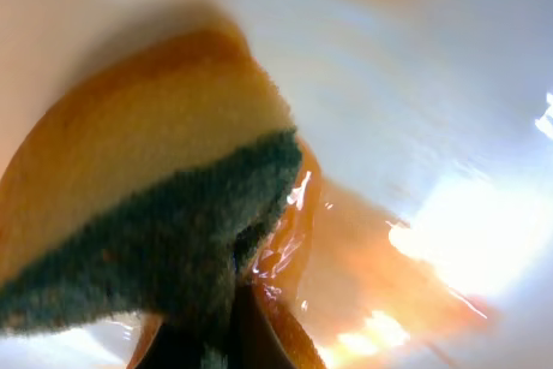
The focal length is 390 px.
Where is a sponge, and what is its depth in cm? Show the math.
Location: (137, 203)
Opposite edges: (26, 138), (258, 243)
Size in the image = sqrt((258 - 26)^2 + (243 - 138)^2) = 255 px
Physical size: about 5.4 cm
Distance from the camera = focal length * physical size / size in the image = 390 * 5.4 / 255 = 8.3 cm
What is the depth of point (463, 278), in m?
0.096
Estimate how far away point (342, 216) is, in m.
0.087
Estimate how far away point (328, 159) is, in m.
0.081
